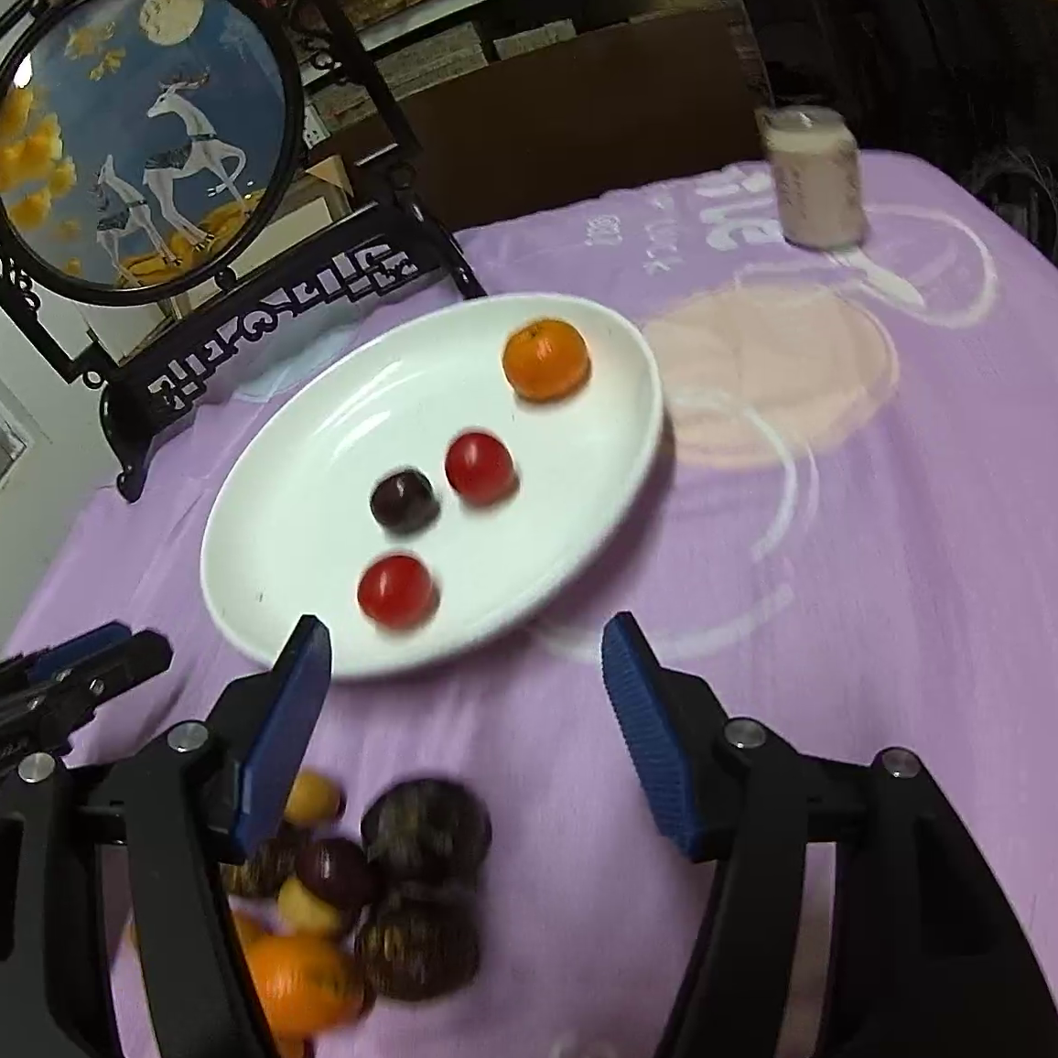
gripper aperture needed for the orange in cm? Around 4.6 cm
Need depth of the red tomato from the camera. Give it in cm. Around 25.3 cm
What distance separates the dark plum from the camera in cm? Around 26.1 cm
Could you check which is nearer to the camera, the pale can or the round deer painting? The pale can
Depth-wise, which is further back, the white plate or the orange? The white plate
